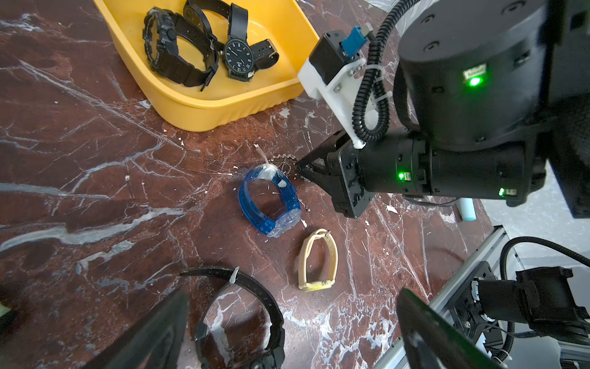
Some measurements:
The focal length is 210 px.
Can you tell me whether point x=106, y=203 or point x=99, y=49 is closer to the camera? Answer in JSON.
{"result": "point x=106, y=203"}
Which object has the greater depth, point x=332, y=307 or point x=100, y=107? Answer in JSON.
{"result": "point x=332, y=307"}
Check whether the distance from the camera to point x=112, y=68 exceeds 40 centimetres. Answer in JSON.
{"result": false}
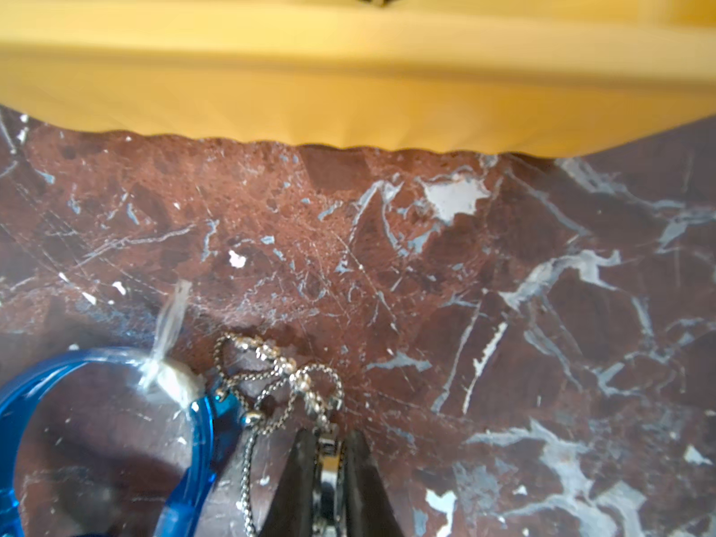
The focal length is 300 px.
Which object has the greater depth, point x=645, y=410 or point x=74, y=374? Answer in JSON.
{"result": "point x=645, y=410"}
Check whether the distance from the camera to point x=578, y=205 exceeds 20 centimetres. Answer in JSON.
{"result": false}
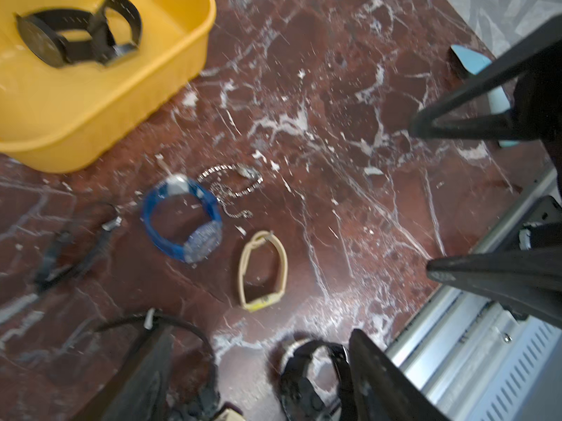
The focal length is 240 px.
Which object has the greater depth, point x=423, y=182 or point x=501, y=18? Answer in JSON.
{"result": "point x=501, y=18"}
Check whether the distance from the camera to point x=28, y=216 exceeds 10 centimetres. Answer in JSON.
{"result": true}
